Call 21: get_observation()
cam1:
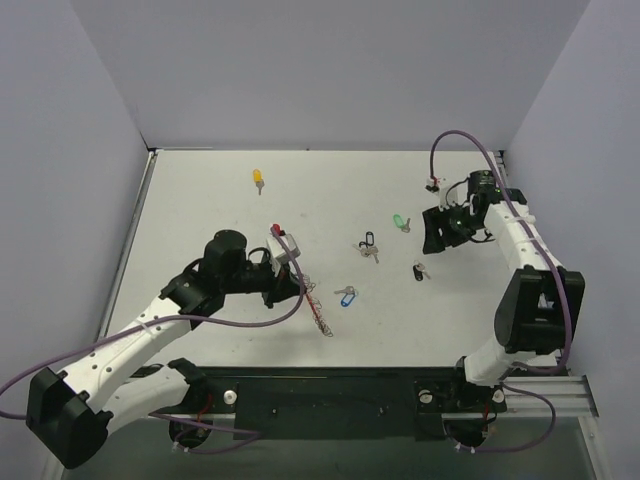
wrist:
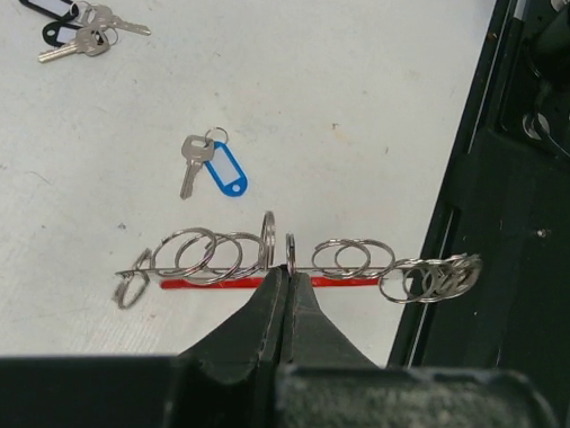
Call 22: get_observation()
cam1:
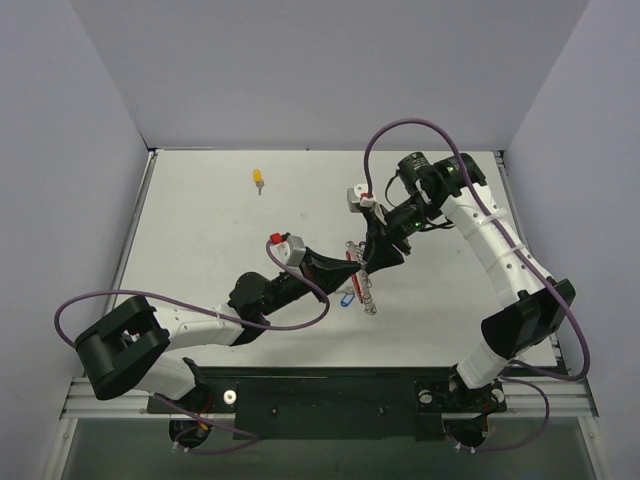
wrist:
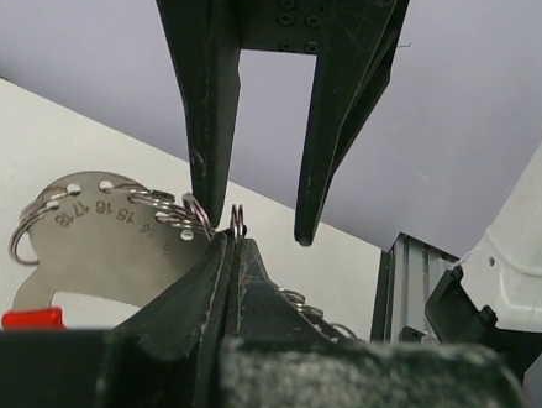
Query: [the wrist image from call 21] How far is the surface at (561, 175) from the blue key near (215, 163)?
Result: 32.1 centimetres.
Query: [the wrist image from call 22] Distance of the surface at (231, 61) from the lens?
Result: 15.7 centimetres.
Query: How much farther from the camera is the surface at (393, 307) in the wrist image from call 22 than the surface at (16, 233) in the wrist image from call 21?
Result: 27.9 centimetres.
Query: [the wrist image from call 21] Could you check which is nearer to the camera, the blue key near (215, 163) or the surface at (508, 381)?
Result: The surface at (508, 381).
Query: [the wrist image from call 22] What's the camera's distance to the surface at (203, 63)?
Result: 13.6 centimetres.
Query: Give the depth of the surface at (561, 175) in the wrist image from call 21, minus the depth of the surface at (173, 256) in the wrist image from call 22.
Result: 25.3 centimetres.
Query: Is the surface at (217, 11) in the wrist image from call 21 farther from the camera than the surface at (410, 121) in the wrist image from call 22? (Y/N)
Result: N.
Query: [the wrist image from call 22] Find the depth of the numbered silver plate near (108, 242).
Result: 15.5 centimetres.
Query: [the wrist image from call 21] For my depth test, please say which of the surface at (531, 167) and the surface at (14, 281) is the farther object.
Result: The surface at (531, 167).
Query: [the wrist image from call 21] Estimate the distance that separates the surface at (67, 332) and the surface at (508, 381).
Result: 31.9 centimetres.
